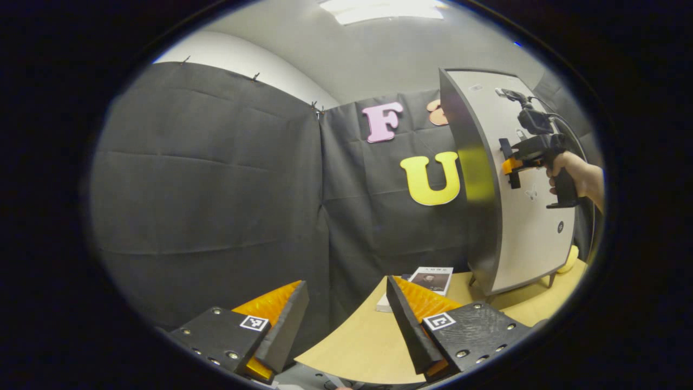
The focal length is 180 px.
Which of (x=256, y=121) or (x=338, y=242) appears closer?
(x=256, y=121)

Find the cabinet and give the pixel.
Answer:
[514,216]

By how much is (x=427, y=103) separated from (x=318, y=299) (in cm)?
173.2

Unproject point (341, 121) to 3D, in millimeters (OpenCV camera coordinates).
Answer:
(-28, -666, 1203)

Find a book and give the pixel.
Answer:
(430, 281)

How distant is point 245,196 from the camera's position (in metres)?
0.710

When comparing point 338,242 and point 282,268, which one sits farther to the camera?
point 338,242

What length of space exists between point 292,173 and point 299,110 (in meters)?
0.578

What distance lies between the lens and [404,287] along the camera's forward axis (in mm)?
117

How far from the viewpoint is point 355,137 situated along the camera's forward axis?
1158mm

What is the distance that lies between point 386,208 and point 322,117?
94.3 cm

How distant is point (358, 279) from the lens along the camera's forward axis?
1097 mm

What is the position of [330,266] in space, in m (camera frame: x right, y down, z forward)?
(-0.110, 0.563, 1.169)

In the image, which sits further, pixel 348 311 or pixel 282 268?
pixel 348 311

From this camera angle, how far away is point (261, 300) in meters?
0.096

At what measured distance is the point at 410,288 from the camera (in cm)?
11.4

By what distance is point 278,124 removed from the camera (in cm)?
91.6

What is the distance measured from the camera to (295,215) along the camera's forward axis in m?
0.959

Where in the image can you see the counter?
[357, 341]

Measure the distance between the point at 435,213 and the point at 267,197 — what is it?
944 millimetres
